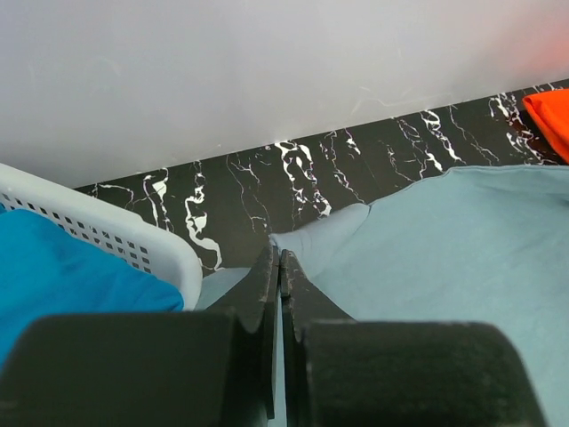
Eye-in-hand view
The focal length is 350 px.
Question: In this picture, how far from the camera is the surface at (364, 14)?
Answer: Somewhere near 30.9cm.

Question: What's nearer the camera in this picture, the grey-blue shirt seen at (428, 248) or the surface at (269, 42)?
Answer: The surface at (269, 42), I think.

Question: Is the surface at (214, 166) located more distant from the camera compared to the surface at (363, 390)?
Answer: Yes.

